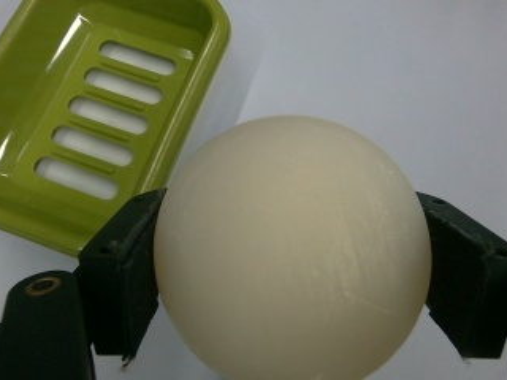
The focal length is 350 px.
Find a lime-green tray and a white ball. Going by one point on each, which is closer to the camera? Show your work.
Lime-green tray: pixel (60, 136), depth ≈ 17.0 cm
White ball: pixel (293, 246), depth ≈ 7.1 cm
Compare the depths: 7.1 < 17.0
Closer: white ball
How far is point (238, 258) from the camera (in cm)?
7.2
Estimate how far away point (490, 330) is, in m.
0.069
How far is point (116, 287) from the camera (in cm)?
6.5
